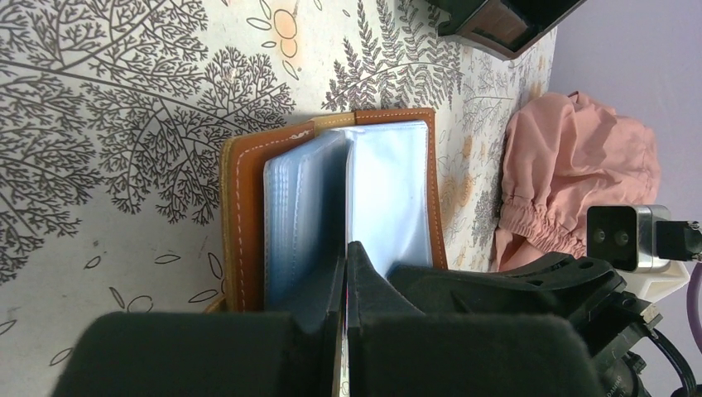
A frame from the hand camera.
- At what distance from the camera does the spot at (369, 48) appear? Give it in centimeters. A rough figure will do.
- About 17 cm from the camera.
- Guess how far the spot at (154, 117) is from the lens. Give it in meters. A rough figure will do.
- Maybe 0.10 m.
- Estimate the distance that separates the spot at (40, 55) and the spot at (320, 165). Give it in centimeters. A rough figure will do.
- About 8 cm, straight-line.
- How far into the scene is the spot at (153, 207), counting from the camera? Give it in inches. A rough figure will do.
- About 4 in from the camera.
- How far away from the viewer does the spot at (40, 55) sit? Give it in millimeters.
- That's 77 mm.
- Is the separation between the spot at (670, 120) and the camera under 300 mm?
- no
